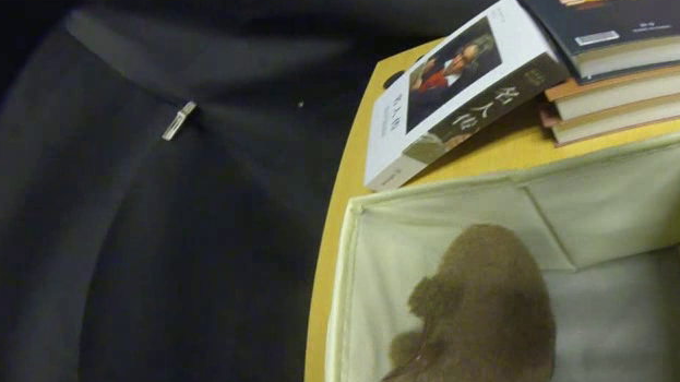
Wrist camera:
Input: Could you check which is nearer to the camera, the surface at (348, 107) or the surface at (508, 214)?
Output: surface at (508, 214)
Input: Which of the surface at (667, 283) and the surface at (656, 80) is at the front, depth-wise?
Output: surface at (667, 283)
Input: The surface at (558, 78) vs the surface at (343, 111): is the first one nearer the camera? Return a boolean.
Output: True
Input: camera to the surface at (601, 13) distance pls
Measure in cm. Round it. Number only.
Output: 23
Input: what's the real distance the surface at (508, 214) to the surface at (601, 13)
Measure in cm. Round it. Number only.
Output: 26
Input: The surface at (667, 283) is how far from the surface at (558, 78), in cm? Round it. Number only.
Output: 22
